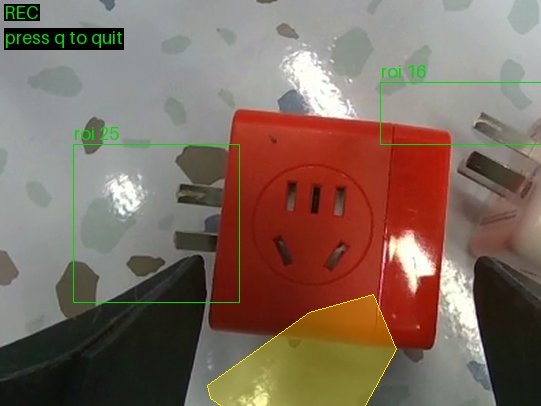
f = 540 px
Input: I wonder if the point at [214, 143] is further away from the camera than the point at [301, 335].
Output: yes
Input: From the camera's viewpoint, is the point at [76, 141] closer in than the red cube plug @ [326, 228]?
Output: no
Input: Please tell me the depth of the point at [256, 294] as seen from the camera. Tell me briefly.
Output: Depth: 137 mm.
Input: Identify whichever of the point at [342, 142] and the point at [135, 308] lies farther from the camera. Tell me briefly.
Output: The point at [342, 142] is farther.
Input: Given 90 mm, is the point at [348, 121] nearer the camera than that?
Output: no
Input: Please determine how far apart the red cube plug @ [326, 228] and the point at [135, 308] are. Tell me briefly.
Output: My estimate is 51 mm.
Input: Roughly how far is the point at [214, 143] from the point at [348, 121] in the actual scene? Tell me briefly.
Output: They're about 76 mm apart.
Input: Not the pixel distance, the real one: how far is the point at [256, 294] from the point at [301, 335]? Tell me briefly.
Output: My estimate is 15 mm.
